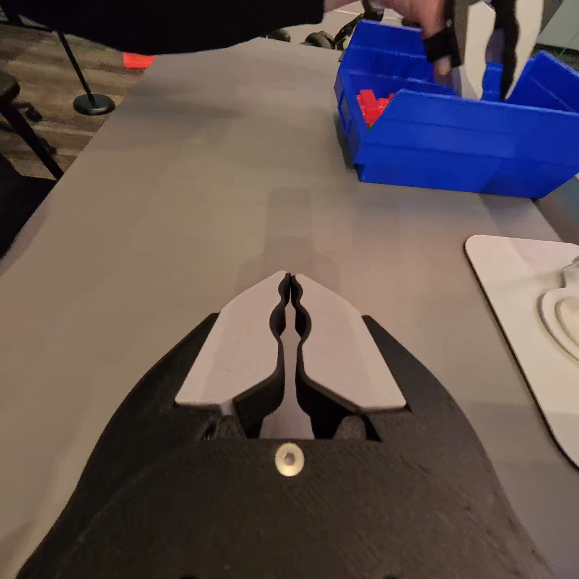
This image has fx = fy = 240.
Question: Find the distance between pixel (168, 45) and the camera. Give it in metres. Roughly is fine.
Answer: About 0.29 m

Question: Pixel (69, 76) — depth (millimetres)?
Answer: About 1819 mm

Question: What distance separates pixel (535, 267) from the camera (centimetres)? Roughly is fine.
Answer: About 26 cm

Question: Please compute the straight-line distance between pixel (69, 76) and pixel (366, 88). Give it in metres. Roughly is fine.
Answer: About 2.62 m

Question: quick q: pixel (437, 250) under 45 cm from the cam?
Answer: Yes

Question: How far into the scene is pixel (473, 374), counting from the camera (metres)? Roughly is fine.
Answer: About 0.20 m

